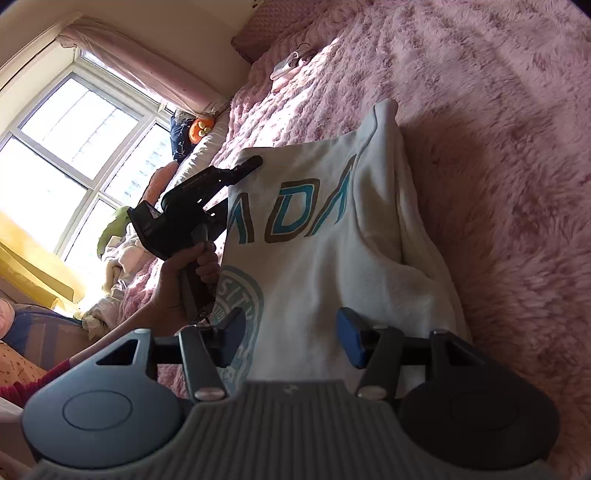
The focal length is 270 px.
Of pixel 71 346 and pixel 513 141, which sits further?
pixel 71 346

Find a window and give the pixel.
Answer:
(67,155)

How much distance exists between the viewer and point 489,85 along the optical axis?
0.575 feet

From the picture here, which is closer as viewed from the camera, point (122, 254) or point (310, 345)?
point (310, 345)

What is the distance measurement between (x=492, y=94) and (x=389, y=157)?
0.425ft

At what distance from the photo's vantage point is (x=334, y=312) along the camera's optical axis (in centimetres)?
16.8

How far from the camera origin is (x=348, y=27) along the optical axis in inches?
39.43

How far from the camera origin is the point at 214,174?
32.4cm

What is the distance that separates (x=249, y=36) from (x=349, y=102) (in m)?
2.108

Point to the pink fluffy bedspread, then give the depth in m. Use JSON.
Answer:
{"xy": [499, 155], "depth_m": 0.147}

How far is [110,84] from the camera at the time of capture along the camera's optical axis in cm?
176.9

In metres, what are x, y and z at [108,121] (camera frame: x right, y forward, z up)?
(-1.614, 1.853, 1.114)

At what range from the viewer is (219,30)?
1.815m

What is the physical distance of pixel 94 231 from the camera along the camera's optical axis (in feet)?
5.706

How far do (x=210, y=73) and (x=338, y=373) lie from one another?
214.5 cm

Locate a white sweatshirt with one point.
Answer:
[325,236]

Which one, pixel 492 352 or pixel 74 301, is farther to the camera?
pixel 74 301

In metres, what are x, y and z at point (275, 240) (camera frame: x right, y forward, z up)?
(-0.018, 0.302, 0.008)

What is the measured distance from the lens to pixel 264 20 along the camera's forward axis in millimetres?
1625

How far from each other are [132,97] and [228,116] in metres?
1.121
